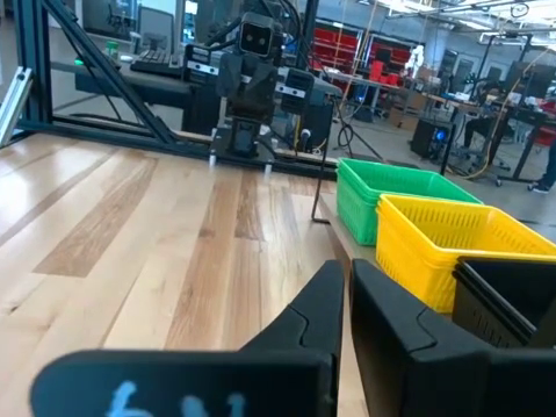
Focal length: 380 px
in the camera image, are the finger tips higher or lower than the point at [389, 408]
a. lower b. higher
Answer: b. higher
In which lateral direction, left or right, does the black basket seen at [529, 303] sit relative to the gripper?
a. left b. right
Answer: b. right
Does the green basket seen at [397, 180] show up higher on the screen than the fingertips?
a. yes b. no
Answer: a. yes
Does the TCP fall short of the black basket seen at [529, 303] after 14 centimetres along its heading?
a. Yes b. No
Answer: a. Yes
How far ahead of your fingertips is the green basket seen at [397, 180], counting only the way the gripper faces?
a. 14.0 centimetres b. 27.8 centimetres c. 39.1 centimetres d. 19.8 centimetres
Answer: c. 39.1 centimetres
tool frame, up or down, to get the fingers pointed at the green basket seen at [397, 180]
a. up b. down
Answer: b. down
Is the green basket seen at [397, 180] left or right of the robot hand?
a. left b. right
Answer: b. right
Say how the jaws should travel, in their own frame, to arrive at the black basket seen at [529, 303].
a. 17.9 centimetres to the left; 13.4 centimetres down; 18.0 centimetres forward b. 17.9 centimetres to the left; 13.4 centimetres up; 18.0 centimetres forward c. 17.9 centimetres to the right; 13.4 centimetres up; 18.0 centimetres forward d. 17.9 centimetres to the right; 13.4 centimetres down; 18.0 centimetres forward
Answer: d. 17.9 centimetres to the right; 13.4 centimetres down; 18.0 centimetres forward
